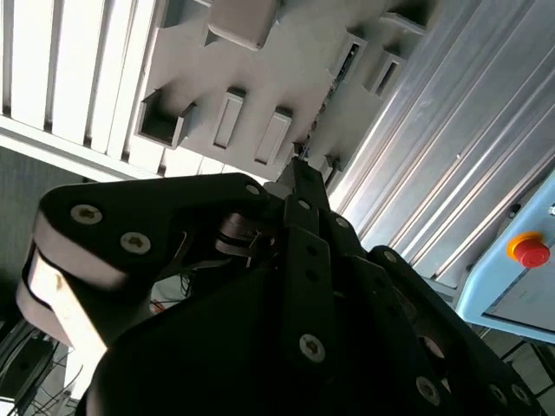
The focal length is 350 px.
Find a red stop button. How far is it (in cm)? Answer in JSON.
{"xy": [531, 251], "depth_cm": 33.8}
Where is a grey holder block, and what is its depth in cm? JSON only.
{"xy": [168, 130], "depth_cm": 32.3}
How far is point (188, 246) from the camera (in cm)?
10.5
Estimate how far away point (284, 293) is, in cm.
7.8
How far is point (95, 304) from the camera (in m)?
0.071
